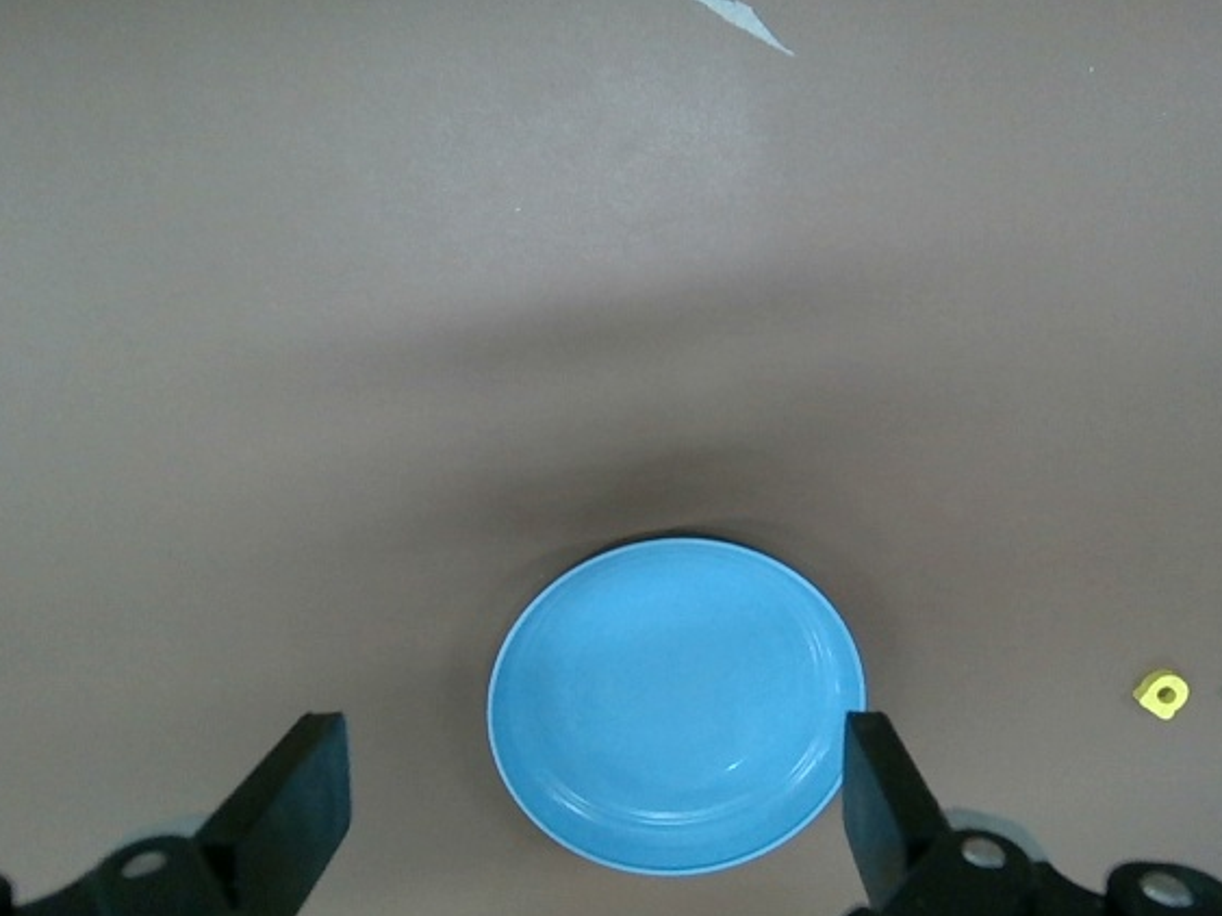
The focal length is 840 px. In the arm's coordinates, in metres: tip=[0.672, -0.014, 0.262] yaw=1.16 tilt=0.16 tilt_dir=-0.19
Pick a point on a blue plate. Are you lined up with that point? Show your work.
Blue plate: pixel (676, 687)
Spot straight below the gripper: (610, 405)
Error right in the image ≈ 0.031 m
Error up in the image ≈ -0.156 m
Image right, in the arm's axes = (cos(yaw), sin(yaw)) = (cos(1.16), sin(1.16)) = (0.399, 0.917)
Image up, in the arm's axes = (-sin(yaw), cos(yaw)) = (-0.917, 0.399)
Move = error right * image right + error up * image up = 0.031 * (0.399, 0.917) + (-0.156) * (-0.917, 0.399) = (0.155, -0.034) m
Target = tip + move = (0.672, -0.014) + (0.155, -0.034) = (0.827, -0.048) m
Length of the move = sqrt(0.155^2 + (-0.034)^2) = 0.159 m
Lined up (within 0.02 m)? 0.159 >= 0.02, so no
